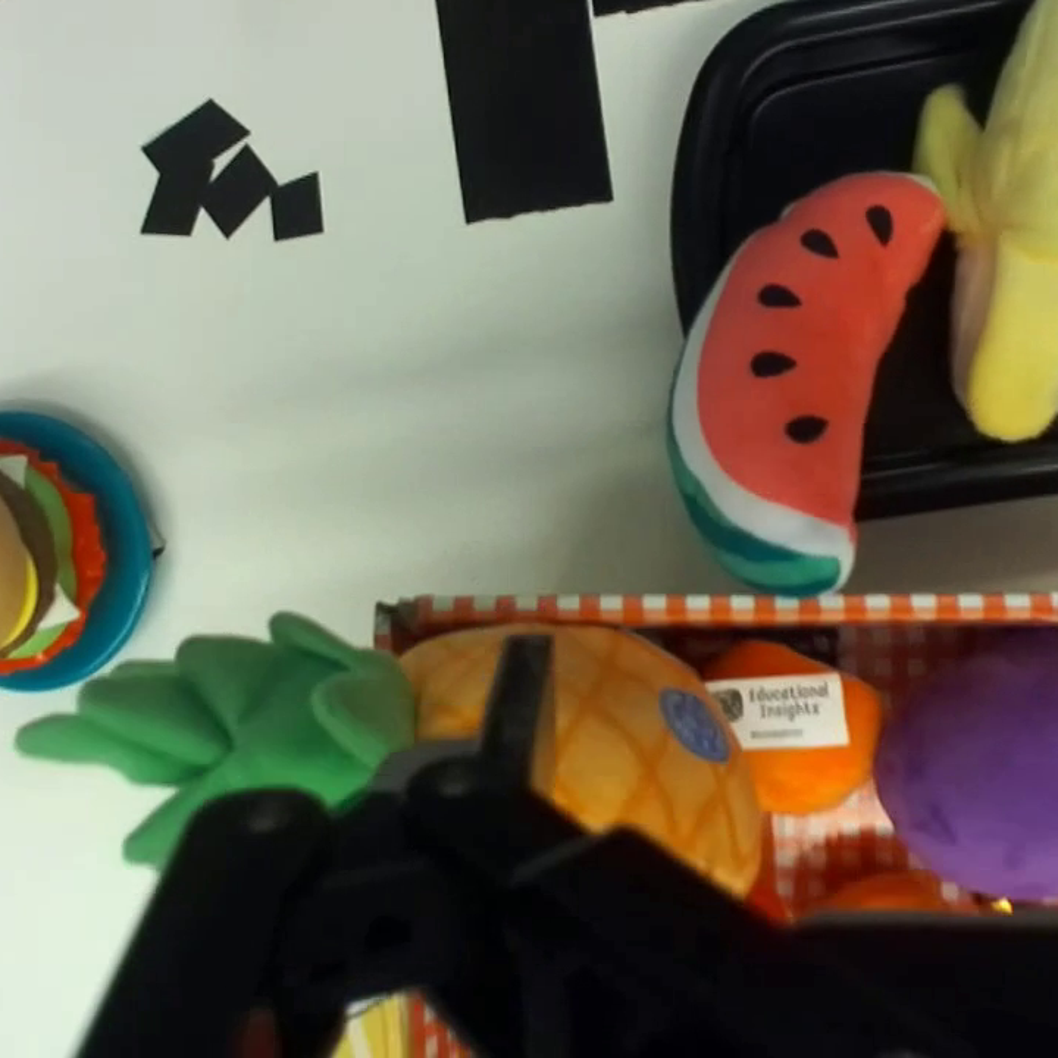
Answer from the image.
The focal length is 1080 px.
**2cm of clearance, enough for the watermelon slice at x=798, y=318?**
No

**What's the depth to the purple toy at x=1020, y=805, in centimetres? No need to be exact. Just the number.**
28

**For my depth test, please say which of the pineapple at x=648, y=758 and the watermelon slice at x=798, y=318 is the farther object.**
watermelon slice

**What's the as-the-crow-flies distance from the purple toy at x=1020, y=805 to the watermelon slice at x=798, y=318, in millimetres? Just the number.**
139

